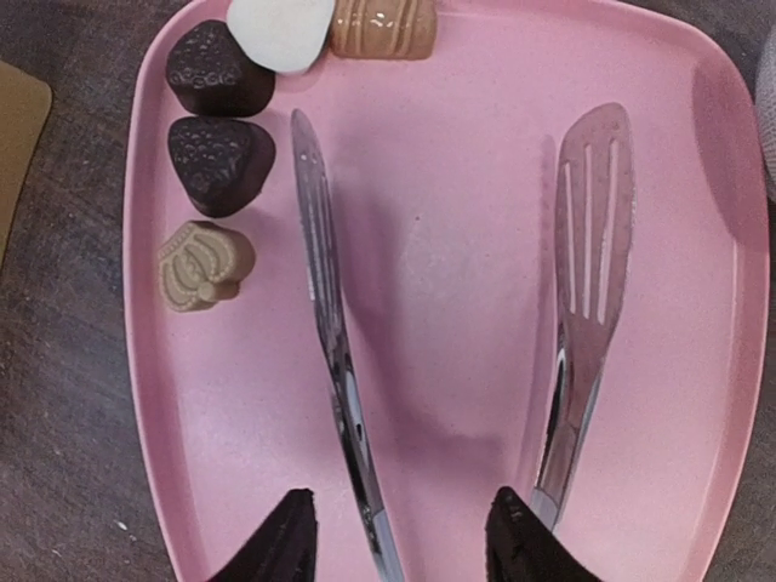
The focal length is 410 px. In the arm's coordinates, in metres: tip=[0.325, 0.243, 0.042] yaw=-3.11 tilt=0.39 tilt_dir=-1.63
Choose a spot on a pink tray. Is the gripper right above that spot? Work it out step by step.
Pink tray: at (440, 146)
Spot straight below the gripper: (397, 460)
Gap right in the image ≈ 0.014 m
Gap up in the image ≈ 0.096 m
Image right, in the arm's axes = (cos(yaw), sin(yaw)) = (cos(-3.11), sin(-3.11)) = (-1.000, -0.032)
Image up, in the arm's axes = (-sin(yaw), cos(yaw)) = (0.032, -1.000)
Move = gap right * image right + gap up * image up = 0.014 * (-1.000, -0.032) + 0.096 * (0.032, -1.000) = (-0.011, -0.096) m
Target = tip + move = (0.325, 0.243) + (-0.011, -0.096) = (0.314, 0.147) m
Length of the move = sqrt((-0.011)^2 + (-0.096)^2) = 0.097 m
Lined up (within 0.02 m)? 0.097 >= 0.02, so no
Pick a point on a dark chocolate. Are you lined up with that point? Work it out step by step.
Dark chocolate: at (214, 79)
Spot straight below the gripper: (397, 460)
Gap right in the image ≈ -0.049 m
Gap up in the image ≈ 0.114 m
Image right, in the arm's axes = (cos(yaw), sin(yaw)) = (cos(-3.11), sin(-3.11)) = (-1.000, -0.032)
Image up, in the arm's axes = (-sin(yaw), cos(yaw)) = (0.032, -1.000)
Move = gap right * image right + gap up * image up = -0.049 * (-1.000, -0.032) + 0.114 * (0.032, -1.000) = (0.053, -0.112) m
Target = tip + move = (0.325, 0.243) + (0.053, -0.112) = (0.378, 0.131) m
Length of the move = sqrt(0.053^2 + (-0.112)^2) = 0.124 m
Lined up (within 0.02 m)? 0.124 >= 0.02, so no
